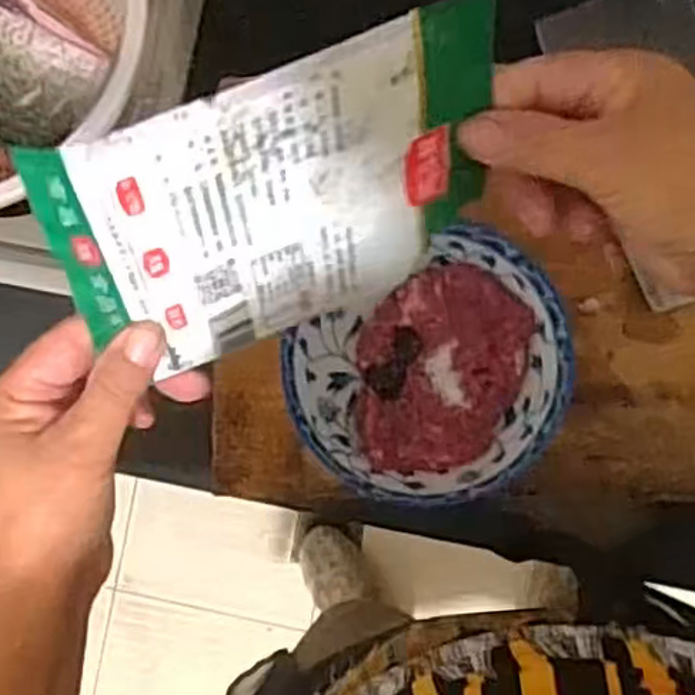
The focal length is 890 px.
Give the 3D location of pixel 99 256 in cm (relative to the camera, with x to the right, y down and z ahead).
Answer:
(-8.6, -3.2, 30.2)

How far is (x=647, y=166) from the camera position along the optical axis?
1.042ft

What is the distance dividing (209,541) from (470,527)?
808 millimetres

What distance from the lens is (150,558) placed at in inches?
50.10

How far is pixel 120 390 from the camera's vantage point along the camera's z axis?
326 millimetres

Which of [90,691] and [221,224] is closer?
[221,224]

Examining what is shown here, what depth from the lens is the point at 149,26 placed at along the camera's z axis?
1.938ft

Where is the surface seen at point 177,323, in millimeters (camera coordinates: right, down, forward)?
(-64, -9, 334)

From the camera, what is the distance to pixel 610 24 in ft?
1.788

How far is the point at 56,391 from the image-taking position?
0.333m

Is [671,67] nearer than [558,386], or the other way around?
[671,67]

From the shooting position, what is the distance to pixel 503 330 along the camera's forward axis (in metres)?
0.496

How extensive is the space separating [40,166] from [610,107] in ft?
0.650

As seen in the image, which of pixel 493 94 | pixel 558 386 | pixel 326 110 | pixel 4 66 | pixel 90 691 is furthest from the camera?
pixel 90 691

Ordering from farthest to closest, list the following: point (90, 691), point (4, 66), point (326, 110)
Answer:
point (90, 691)
point (4, 66)
point (326, 110)

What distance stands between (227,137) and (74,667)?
211mm

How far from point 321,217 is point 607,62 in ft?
0.381

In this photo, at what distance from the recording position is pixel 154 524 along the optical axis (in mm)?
1272

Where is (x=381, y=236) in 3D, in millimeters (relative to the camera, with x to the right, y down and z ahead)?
(13, -44, 355)

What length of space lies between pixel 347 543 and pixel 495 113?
0.985 meters

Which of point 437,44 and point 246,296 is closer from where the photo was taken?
point 437,44

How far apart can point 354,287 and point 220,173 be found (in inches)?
3.68

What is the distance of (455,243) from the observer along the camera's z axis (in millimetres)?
491
